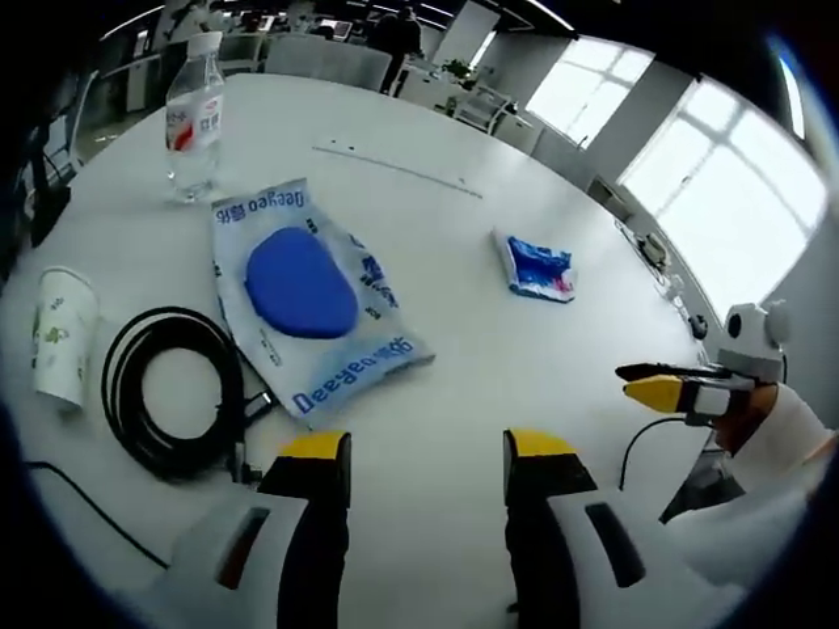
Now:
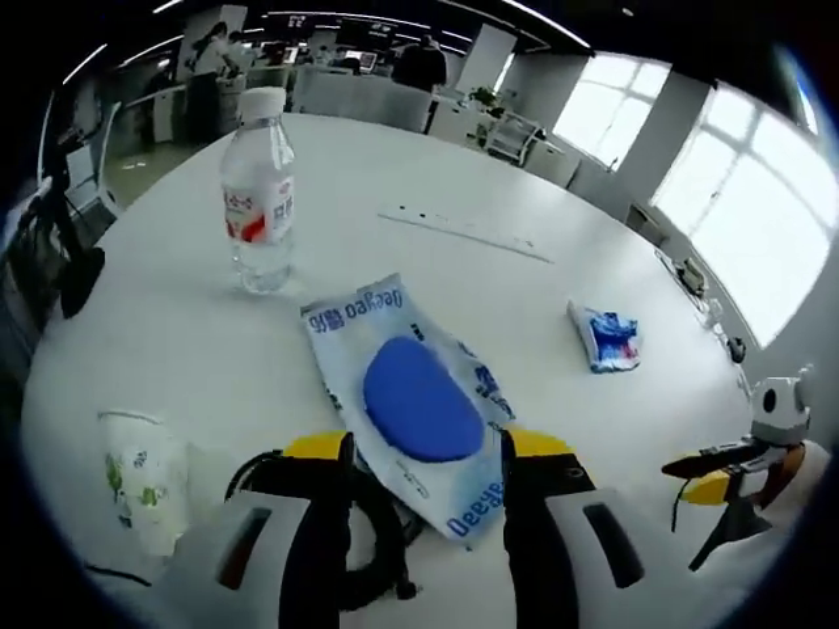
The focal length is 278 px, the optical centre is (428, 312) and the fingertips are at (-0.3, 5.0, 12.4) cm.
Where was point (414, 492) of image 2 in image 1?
[266, 357]
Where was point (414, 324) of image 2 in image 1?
[310, 219]
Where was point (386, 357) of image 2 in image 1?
[274, 241]
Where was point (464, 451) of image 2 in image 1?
[332, 329]
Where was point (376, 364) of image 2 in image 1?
[264, 247]
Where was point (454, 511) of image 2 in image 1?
[305, 387]
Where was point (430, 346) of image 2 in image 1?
[321, 238]
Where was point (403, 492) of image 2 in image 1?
[253, 354]
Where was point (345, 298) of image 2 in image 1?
[250, 196]
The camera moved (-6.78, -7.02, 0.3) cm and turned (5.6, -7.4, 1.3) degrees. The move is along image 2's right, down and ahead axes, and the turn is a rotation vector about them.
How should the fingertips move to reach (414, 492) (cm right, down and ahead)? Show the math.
In image 1: (266, 357)
Lens distortion: too large to triangulate
Estimated depth ≈ 15.4 cm
Right of the camera ≈ -0.9 cm
Down from the camera ≈ 11.8 cm
Offset = (right, down, depth) − fingertips = (-0.9, 11.8, 15.4) − (-0.3, 5.0, 12.4) = (-0.6, 6.8, 3.0) cm
Would closing now pinch that exact spot? no
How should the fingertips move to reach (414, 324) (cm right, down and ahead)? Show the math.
In image 1: (310, 219)
Lens distortion: too large to triangulate
Estimated depth ≈ 24.4 cm
Right of the camera = (x − centre x) × depth ÷ focal length = (414 − 428) × 24.4 ÷ 278 = -1.2 cm
Down from the camera = (y − centre y) × depth ÷ focal length = (324 − 312) × 24.4 ÷ 278 = 1.1 cm
Offset = (right, down, depth) − fingertips = (-1.2, 1.1, 24.4) − (-0.3, 5.0, 12.4) = (-0.9, -3.9, 12.0) cm
Would closing now pinch that exact spot? no
